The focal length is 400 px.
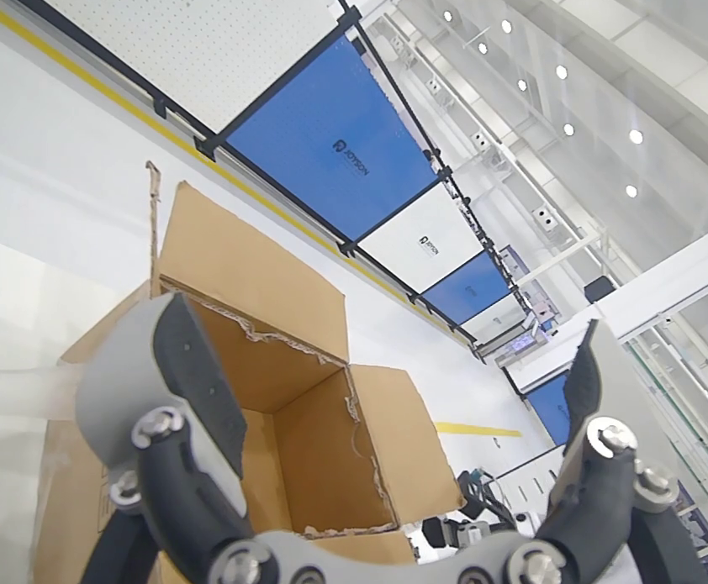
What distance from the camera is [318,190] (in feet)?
9.593

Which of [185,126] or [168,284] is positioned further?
[185,126]

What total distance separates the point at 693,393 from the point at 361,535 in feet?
22.788

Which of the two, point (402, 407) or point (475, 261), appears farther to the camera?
point (475, 261)

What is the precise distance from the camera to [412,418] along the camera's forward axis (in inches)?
23.50

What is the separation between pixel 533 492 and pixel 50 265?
307.2 centimetres

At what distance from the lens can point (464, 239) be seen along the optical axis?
3837 millimetres

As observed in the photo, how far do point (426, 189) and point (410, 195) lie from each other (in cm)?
14.3

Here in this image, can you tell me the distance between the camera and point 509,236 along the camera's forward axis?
5.943 meters

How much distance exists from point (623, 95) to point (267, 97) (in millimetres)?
4626

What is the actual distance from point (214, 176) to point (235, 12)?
85.0 cm

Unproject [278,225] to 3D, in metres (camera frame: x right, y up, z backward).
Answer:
(-0.490, 0.438, -2.708)

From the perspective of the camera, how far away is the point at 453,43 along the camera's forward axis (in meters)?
6.180

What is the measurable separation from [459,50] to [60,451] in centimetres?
727.2

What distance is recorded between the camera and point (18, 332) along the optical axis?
418mm

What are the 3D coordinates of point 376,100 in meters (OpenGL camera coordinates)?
(0.142, 1.211, -2.550)

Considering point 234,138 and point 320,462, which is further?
point 234,138

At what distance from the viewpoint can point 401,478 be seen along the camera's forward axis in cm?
50.2

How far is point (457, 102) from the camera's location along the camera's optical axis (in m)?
5.978

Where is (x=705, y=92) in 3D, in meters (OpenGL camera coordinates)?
(3.526, 2.036, -3.621)

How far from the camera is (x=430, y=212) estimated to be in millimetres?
3436

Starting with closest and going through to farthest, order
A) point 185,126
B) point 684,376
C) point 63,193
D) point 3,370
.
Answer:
point 3,370 < point 63,193 < point 185,126 < point 684,376

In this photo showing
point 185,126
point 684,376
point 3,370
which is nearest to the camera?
point 3,370
